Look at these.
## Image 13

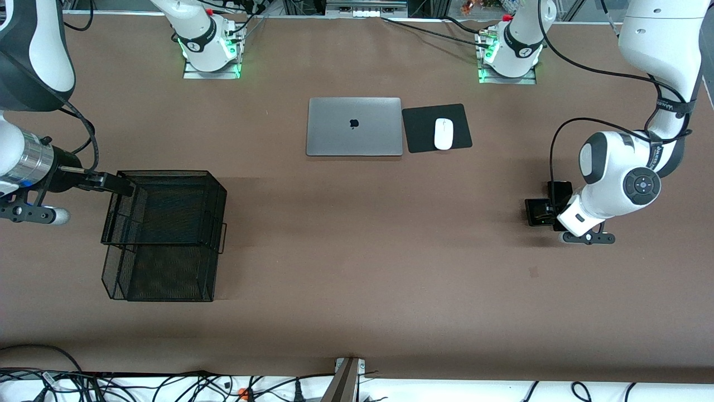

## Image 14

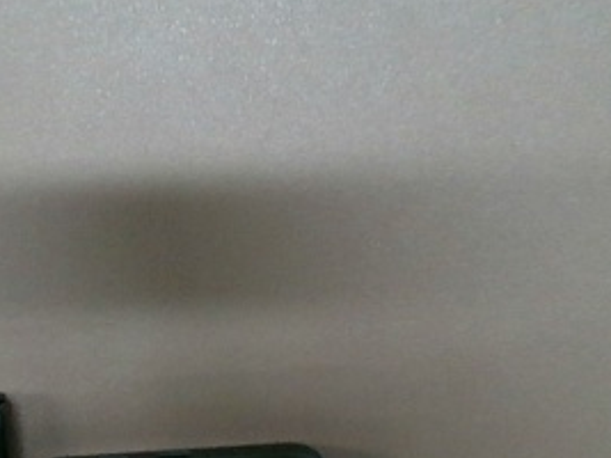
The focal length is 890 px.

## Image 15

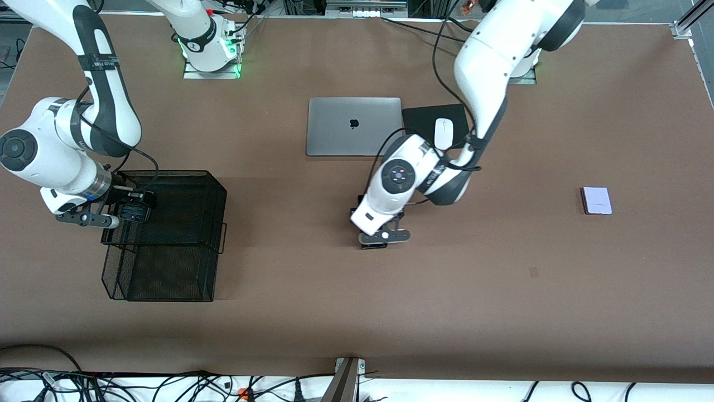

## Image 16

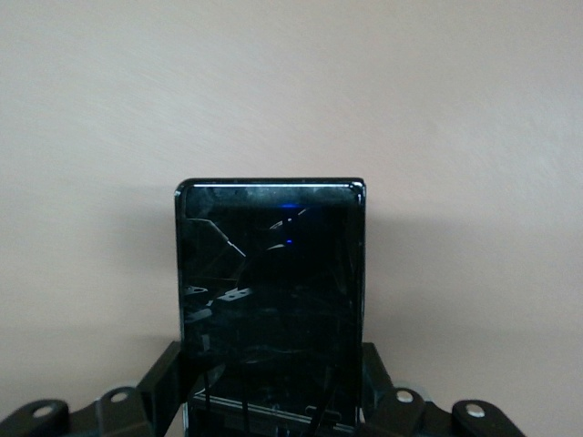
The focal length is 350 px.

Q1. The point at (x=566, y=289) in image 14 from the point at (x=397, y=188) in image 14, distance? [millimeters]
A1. 44mm

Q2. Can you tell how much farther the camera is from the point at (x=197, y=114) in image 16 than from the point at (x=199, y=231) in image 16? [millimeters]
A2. 41mm

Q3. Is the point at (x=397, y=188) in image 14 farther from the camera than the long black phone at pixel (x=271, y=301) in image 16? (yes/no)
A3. yes

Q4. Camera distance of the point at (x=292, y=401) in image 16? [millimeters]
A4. 135mm

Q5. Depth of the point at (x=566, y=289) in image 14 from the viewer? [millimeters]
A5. 205mm

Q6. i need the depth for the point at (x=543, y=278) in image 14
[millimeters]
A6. 204mm

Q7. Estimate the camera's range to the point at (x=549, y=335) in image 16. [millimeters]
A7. 207mm

